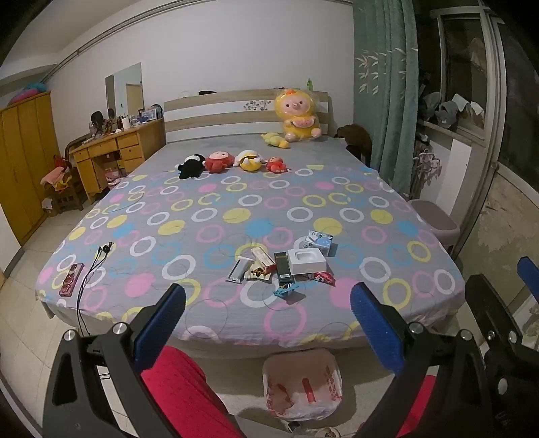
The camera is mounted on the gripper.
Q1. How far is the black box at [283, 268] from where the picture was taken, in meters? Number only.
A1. 0.567

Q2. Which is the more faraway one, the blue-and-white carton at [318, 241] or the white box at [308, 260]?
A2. blue-and-white carton

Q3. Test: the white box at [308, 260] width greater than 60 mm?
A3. yes

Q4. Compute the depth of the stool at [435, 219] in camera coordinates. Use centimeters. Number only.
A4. 76.7

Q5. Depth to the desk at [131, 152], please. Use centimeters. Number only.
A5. 164.8

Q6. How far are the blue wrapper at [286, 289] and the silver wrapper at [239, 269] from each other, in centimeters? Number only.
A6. 16.9

